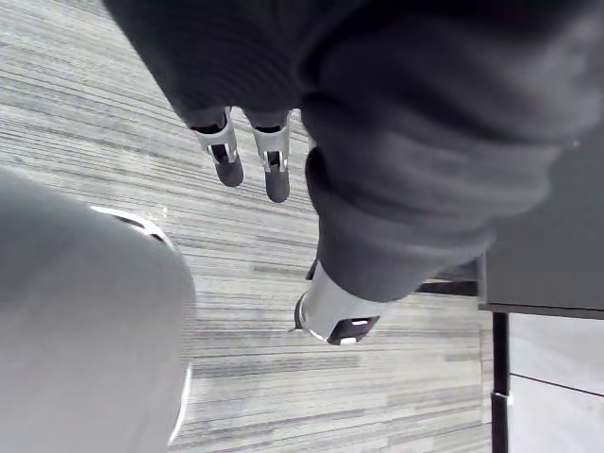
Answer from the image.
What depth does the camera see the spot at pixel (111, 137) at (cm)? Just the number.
49.1
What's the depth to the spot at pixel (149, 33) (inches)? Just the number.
3.0
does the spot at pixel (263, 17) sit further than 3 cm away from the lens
yes
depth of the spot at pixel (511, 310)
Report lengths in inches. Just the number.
21.8
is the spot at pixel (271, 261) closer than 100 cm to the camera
yes
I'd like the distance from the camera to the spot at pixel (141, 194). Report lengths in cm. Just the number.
50.2
